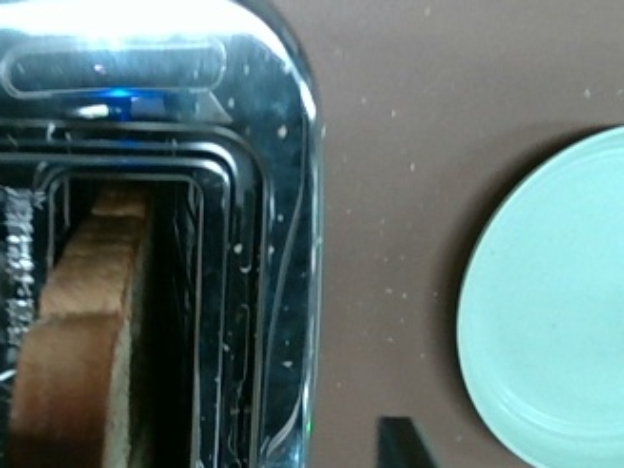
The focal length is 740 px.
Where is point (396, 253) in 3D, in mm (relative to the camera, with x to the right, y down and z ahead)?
(43, 10, 399)

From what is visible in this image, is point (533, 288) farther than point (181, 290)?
Yes

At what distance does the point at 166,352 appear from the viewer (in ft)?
0.667

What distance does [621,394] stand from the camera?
0.443 metres

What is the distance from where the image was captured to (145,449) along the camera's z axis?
0.650 feet

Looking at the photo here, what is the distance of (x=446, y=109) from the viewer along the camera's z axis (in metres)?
0.384

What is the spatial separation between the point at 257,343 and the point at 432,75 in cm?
22.6

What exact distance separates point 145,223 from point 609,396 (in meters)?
0.330

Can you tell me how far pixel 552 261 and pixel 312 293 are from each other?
24.9 centimetres

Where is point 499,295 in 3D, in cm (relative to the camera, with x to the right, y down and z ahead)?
(9.7, 3.1, 40.9)

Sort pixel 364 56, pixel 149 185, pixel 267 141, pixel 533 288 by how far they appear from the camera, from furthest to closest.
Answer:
pixel 533 288 > pixel 364 56 > pixel 149 185 > pixel 267 141

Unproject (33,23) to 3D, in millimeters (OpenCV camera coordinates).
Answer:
(-64, -48, 160)

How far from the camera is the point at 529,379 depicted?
1.402 ft

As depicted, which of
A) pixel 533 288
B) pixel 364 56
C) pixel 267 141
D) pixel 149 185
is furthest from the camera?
pixel 533 288

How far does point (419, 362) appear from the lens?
41.9cm

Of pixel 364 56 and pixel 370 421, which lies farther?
pixel 370 421

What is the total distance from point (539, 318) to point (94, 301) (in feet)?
1.005

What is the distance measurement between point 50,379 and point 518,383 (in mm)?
329

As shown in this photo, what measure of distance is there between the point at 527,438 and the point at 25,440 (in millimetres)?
341

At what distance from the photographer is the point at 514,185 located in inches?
15.89

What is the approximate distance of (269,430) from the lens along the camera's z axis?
20.2cm

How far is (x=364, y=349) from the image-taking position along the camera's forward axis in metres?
0.409
